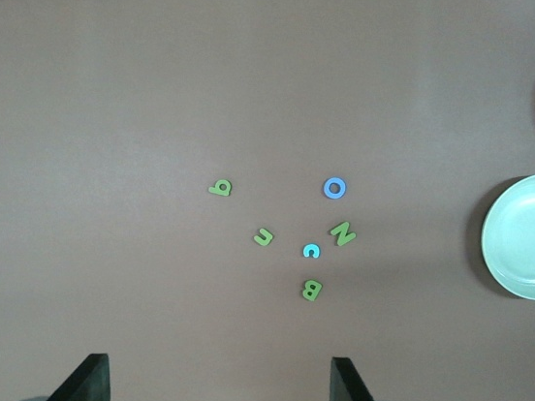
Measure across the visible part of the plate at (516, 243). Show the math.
Actual size ≈ 17.4 cm
Edge pixels: (516, 183), (516, 294)
Apparent size = 294 - 183 = 111 px
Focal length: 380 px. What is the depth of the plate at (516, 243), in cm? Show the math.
Depth = focal length * actual size / apparent size = 380 * 17.4 / 111 = 59.6 cm
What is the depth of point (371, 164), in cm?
58.9
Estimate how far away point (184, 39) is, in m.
0.574
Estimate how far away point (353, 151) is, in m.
0.588
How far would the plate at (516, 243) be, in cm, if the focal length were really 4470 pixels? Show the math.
Depth = focal length * actual size / apparent size = 4470 * 17.4 / 111 = 700.7 cm
